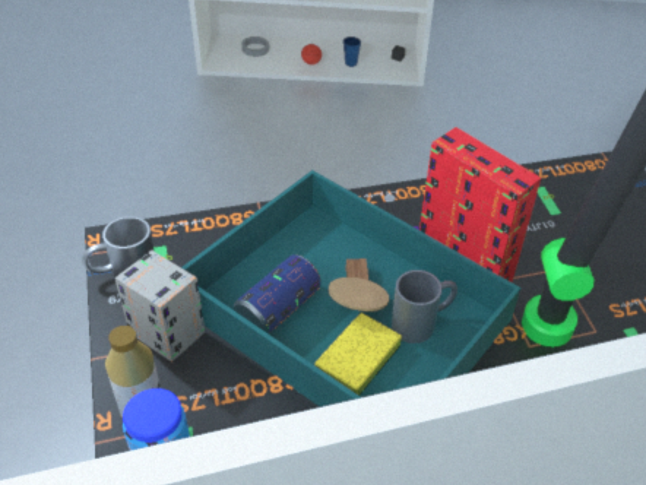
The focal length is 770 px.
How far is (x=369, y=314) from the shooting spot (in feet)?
3.842

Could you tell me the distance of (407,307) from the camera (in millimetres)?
1082

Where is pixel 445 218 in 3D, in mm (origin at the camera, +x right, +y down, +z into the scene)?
(184, -36, 1161)

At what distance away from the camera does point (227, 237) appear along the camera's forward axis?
3.872 ft

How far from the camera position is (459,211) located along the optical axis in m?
1.127

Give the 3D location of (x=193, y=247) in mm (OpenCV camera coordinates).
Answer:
(-203, 8, 1268)

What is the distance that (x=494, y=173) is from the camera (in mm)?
1050

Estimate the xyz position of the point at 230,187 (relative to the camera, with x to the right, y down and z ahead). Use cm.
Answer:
(-27.8, -16.7, 240.3)

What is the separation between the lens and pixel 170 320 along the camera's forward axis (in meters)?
1.063

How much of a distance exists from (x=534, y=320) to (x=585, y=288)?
108 millimetres

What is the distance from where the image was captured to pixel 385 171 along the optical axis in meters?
2.467

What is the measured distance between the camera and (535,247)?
1.275 metres

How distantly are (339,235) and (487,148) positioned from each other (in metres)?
0.311

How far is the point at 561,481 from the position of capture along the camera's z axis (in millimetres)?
471

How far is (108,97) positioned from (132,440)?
78.95 inches

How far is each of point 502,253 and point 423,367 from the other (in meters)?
0.200
